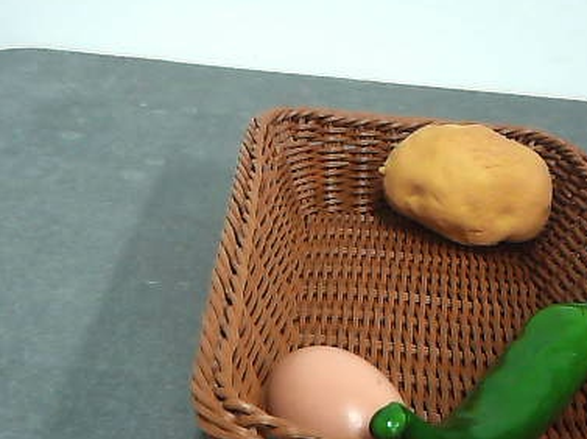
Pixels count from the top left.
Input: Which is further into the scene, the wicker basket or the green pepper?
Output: wicker basket
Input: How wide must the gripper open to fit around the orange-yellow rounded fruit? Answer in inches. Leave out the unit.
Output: 2.5
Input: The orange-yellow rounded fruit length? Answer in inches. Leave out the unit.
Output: 3.6
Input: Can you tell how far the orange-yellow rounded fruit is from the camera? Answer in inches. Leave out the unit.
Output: 14.6
